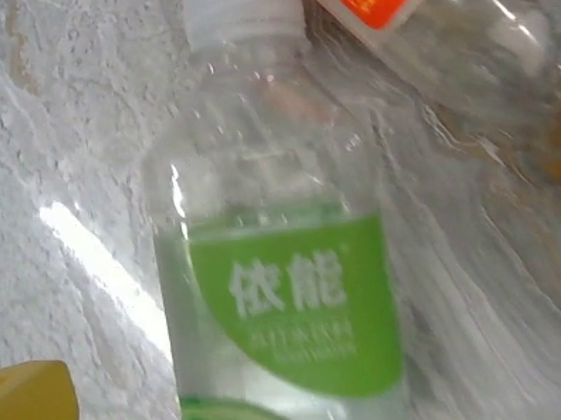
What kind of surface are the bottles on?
The bottles are on a grey, marble-patterned surface.
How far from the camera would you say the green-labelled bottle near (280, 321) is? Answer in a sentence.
The z-distance from the camera to the green-labelled bottle near (280, 321) is 12.7 centimeters.
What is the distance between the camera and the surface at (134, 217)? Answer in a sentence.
Measured from the camera, the surface at (134, 217) is 18.9 centimeters away.
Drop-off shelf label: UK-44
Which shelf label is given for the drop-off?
The drop-off shelf label is UK-44.
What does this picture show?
It shows a clear plastic bottle with a white cap and a green label on a grey marbled surface, with part of another clear bottle at the top right and a yellow object at the lower left.
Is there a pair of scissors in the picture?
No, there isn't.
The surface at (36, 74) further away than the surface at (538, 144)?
Yes.
